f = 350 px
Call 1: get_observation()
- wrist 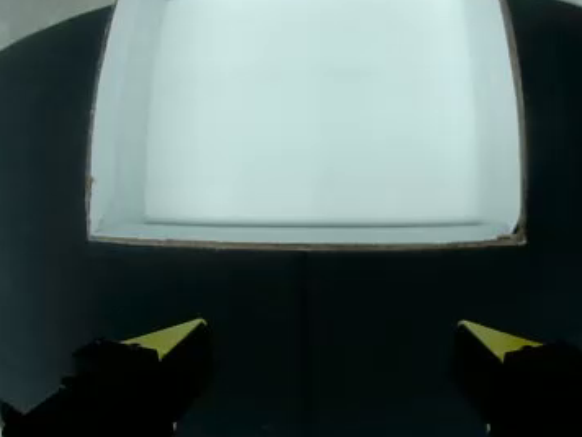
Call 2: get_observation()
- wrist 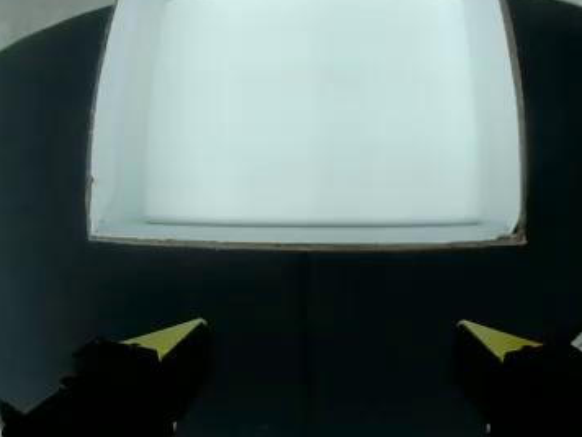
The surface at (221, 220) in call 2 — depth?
The surface at (221, 220) in call 2 sits about 364 mm away.
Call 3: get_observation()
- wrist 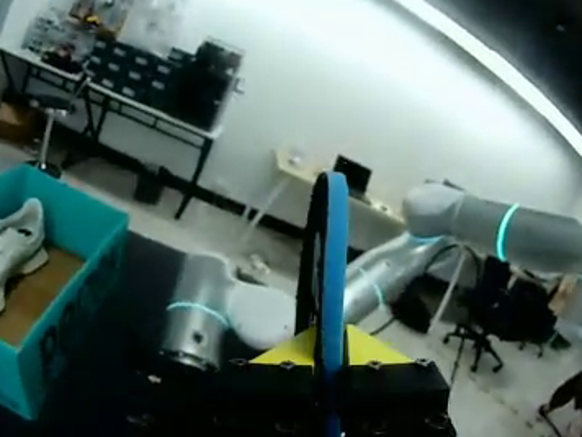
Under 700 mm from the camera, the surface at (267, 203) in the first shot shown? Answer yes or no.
yes
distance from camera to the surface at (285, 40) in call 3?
Roughly 2706 mm.
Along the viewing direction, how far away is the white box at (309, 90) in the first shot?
Estimated at 345 mm.
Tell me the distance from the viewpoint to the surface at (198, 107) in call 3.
I'd say 2540 mm.
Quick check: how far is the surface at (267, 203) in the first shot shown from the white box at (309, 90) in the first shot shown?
Best guess: 126 mm.
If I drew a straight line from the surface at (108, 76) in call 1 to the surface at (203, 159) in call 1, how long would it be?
approx 138 mm
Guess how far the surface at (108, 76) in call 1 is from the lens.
The depth is 283 mm.
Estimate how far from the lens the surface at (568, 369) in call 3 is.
About 3016 mm.
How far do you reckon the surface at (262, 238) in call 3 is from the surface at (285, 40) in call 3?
About 1771 mm.
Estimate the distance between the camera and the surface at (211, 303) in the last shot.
Looks like 489 mm.
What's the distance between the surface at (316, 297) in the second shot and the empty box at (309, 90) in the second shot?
Estimated: 216 mm.
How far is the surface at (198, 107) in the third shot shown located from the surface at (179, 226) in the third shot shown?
I'd say 945 mm.
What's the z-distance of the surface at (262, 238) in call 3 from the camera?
I'd say 3134 mm.
